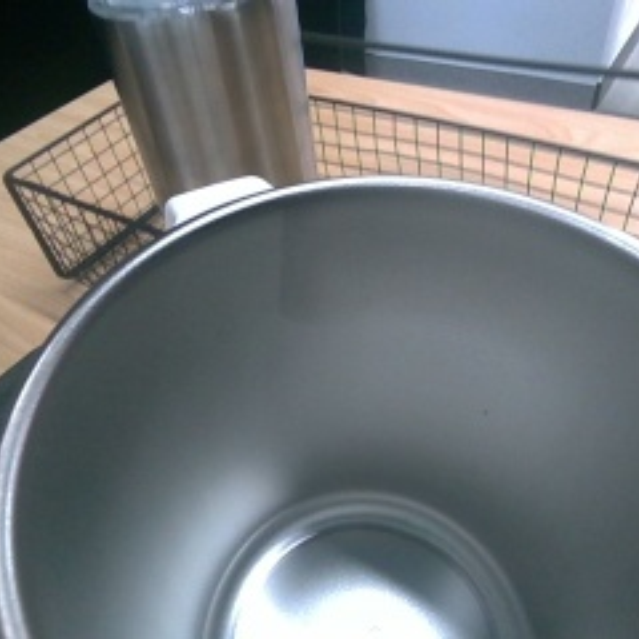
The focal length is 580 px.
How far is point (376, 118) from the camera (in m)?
0.481
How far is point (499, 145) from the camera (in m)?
0.432
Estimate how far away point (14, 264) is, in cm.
39.4
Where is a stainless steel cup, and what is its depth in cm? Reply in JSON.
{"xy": [206, 54], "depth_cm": 23.4}
